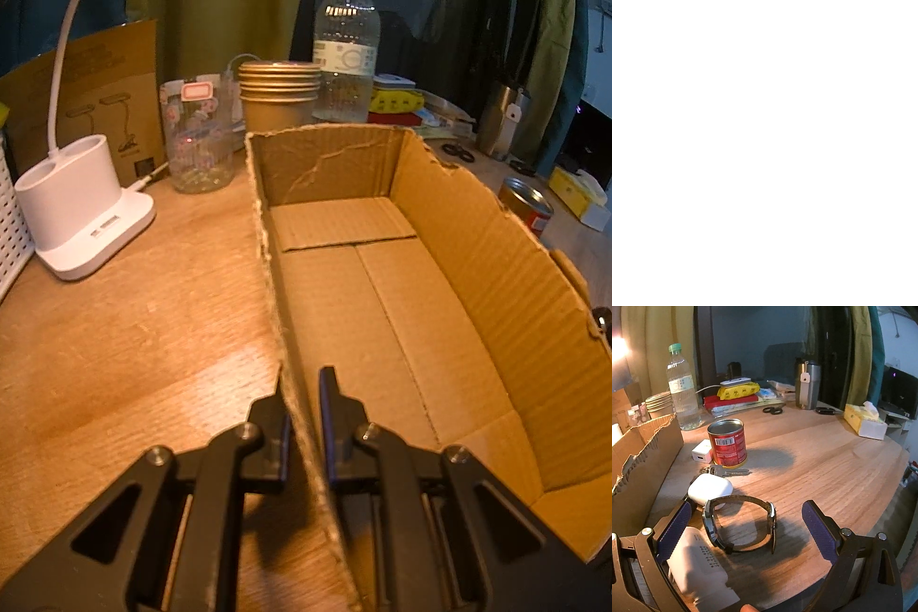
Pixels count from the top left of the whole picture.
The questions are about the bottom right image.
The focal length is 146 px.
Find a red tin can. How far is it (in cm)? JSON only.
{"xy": [728, 445], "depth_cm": 19.9}
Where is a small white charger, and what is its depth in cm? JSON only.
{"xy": [702, 453], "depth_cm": 23.2}
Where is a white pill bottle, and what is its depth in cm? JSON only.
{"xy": [699, 567], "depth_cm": 7.9}
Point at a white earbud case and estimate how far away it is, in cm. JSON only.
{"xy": [711, 490], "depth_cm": 16.4}
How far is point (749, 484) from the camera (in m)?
0.20
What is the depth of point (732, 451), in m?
0.21
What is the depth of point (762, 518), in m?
0.15
